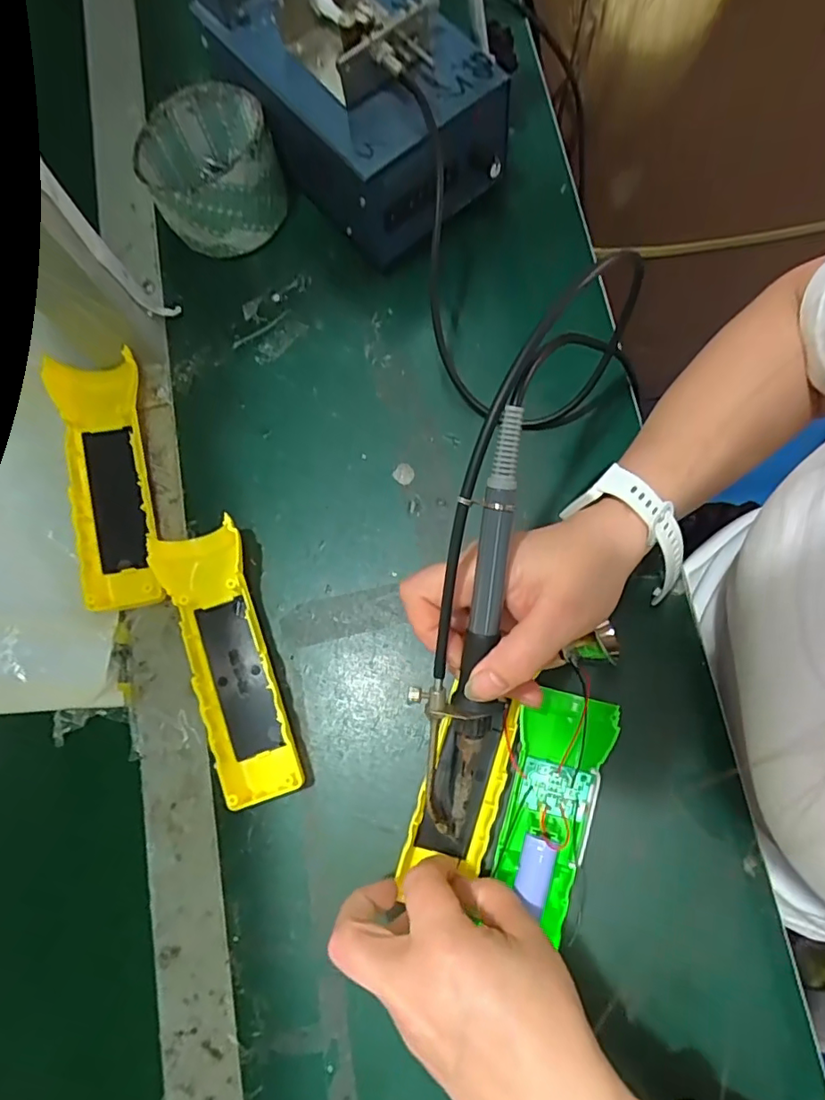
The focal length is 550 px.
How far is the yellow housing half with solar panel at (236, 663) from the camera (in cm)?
32.3
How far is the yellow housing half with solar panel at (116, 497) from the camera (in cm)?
34.8
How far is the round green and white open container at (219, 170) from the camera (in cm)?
37.5
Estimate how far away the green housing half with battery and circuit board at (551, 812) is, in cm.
30.0
